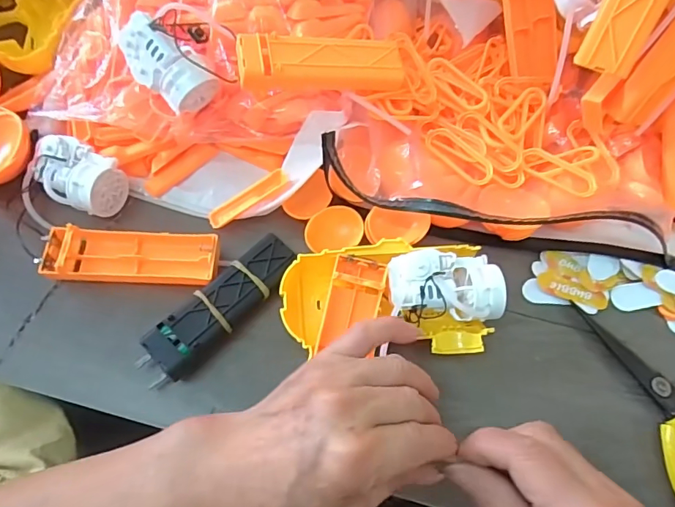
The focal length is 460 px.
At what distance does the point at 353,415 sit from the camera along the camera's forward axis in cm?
19.4

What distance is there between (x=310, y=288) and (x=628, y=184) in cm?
24.1

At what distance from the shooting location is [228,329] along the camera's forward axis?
0.963ft

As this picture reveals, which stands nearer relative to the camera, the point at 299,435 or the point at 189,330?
the point at 299,435

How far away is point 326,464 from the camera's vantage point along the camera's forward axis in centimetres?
18.4

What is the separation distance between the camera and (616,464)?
0.292 metres

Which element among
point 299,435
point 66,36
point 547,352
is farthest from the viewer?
point 66,36

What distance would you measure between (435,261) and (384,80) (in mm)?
130

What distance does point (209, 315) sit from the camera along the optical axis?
0.951 feet

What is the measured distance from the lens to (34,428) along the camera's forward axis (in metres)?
0.312

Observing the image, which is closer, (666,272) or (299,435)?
(299,435)

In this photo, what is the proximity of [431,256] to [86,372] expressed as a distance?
0.756 ft

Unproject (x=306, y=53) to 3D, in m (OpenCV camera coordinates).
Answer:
(-0.020, -0.129, 0.299)

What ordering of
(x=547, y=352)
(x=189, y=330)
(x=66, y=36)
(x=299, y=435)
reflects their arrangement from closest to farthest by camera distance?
(x=299, y=435), (x=189, y=330), (x=547, y=352), (x=66, y=36)

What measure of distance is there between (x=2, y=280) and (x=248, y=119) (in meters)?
0.199

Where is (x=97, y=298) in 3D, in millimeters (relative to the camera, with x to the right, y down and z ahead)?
(-162, 30, 314)

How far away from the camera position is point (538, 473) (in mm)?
197

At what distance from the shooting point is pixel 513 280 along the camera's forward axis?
1.103ft

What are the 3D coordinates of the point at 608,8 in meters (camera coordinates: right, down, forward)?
(0.160, -0.145, 0.275)

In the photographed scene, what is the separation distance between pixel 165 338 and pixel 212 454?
97 mm

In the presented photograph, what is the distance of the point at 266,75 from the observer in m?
0.291

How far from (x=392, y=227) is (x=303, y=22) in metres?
0.155

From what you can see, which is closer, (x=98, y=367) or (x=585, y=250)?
(x=98, y=367)
